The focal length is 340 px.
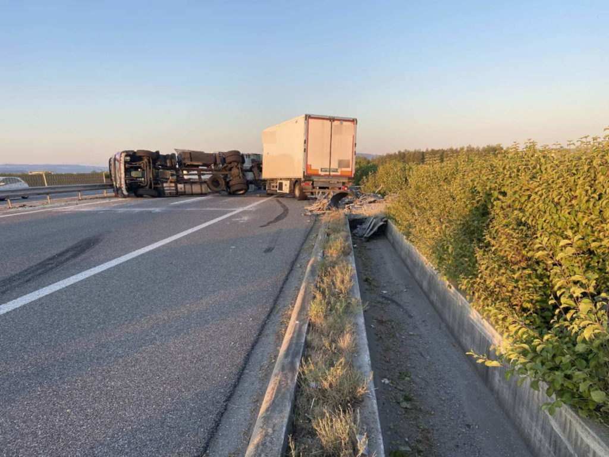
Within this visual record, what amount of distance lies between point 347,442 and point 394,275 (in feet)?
15.9

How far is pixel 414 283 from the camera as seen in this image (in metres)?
6.12

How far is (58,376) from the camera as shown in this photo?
2.86 metres

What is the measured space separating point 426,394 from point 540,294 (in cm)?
135

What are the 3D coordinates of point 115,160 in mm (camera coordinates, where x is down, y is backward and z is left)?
(-3587, -18203, 10035)

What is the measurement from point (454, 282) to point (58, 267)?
6.25m

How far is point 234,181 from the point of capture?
67.2 feet

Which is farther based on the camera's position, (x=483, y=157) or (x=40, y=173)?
(x=40, y=173)

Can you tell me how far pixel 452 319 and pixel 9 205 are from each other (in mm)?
17775

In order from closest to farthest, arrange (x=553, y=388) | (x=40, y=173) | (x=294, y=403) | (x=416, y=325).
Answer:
1. (x=553, y=388)
2. (x=294, y=403)
3. (x=416, y=325)
4. (x=40, y=173)

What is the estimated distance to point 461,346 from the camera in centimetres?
392

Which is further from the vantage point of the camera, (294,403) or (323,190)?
(323,190)

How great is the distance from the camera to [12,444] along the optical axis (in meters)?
2.17

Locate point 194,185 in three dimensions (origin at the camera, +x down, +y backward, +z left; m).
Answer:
(-2.49, -19.81, 6.38)

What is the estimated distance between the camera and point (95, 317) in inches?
155

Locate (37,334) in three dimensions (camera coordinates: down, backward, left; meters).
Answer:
(1.09, -3.53, 2.76)

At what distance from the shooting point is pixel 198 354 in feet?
10.5

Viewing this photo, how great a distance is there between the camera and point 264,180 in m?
21.2

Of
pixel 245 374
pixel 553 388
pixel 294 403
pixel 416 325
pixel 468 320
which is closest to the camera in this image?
pixel 553 388

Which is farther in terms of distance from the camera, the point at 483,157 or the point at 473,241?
the point at 483,157

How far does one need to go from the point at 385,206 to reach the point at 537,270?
839 cm

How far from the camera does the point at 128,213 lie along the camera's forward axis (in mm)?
12180

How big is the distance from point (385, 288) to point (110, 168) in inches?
706
